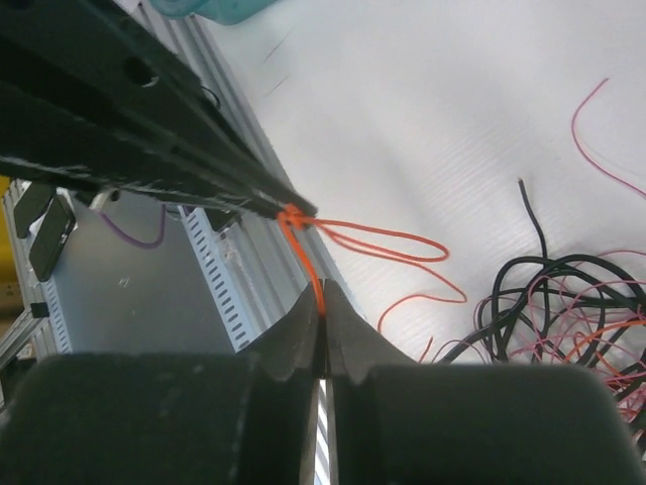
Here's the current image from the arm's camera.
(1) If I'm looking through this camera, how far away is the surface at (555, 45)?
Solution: approximately 30.4cm
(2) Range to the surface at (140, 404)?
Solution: approximately 3.2cm
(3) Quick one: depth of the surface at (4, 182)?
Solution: approximately 80.8cm
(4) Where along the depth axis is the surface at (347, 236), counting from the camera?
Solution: approximately 38.9cm
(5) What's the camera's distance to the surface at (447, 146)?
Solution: approximately 34.3cm
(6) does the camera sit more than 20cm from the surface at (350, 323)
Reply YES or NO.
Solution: NO
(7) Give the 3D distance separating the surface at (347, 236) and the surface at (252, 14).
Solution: approximately 30.6cm
